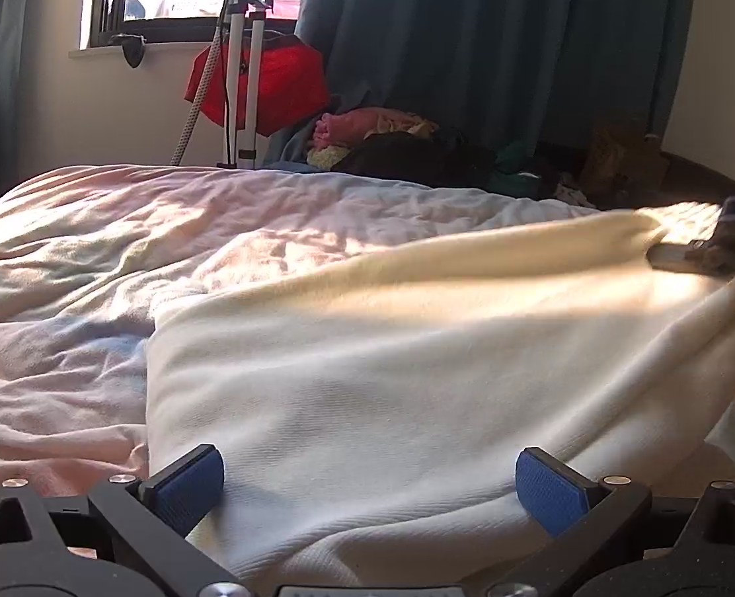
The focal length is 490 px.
[INFO] direct distance the surface at (158,206)–the surface at (99,162): 53 inches.
[INFO] deeper of the surface at (525,465) and the surface at (46,350): The surface at (46,350).
[INFO] bed (x, y): (37,297)
[INFO] red bag (x, y): (275,82)
